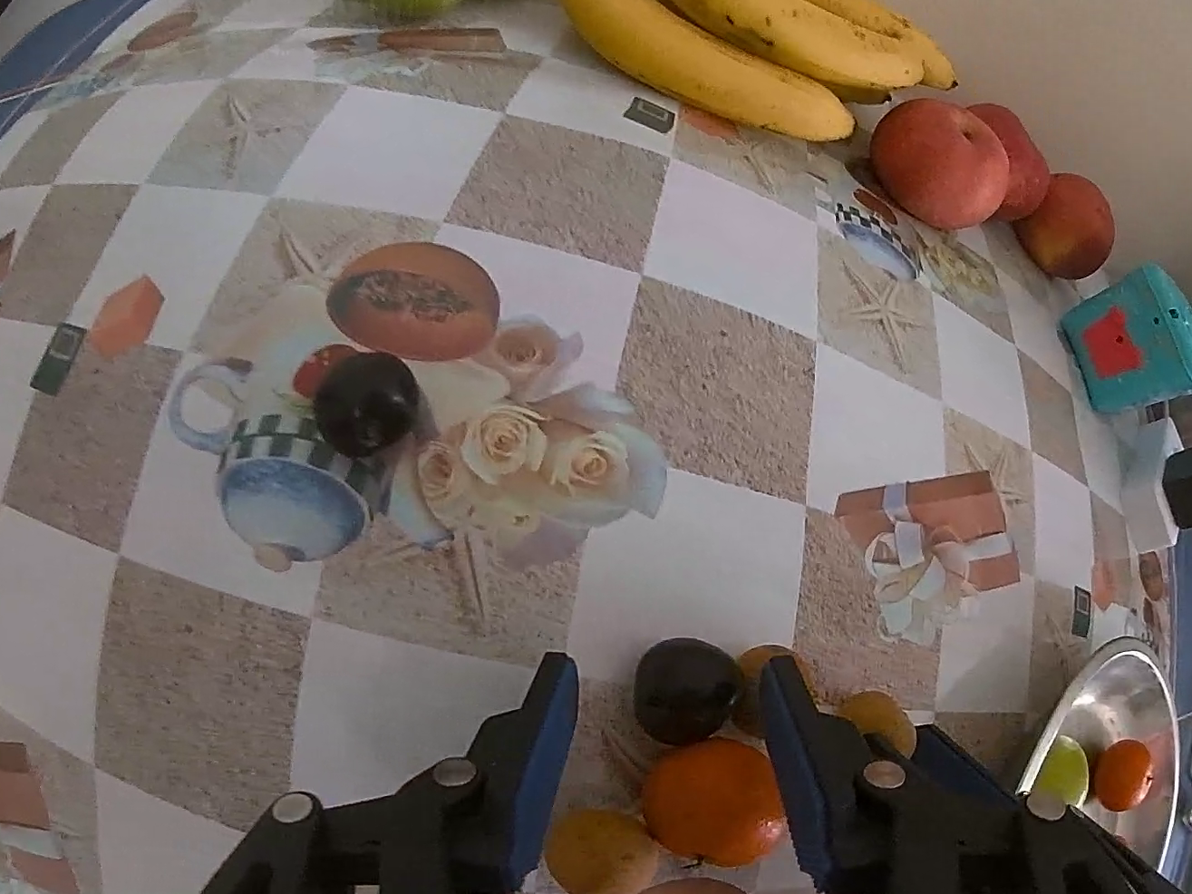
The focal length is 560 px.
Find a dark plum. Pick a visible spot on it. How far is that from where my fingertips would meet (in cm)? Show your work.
Where the fingertips would meet: pixel (662, 665), depth ~ 13.1 cm
Dark plum: pixel (685, 688), depth ~ 12.7 cm
Ahead = object depth - fingertip depth = 12.7 - 13.1 = -0.4 cm
Right of the fingertips ~ 0.6 cm
Down from the fingertips ~ 0.5 cm
Distance = sqrt(ahead**2 + right**2 + down**2) = sqrt((-0.4)**2 + 0.6**2 + 0.5**2) = 0.9 cm
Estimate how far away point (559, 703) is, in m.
0.100
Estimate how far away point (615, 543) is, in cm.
15.0
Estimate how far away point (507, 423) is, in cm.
14.6
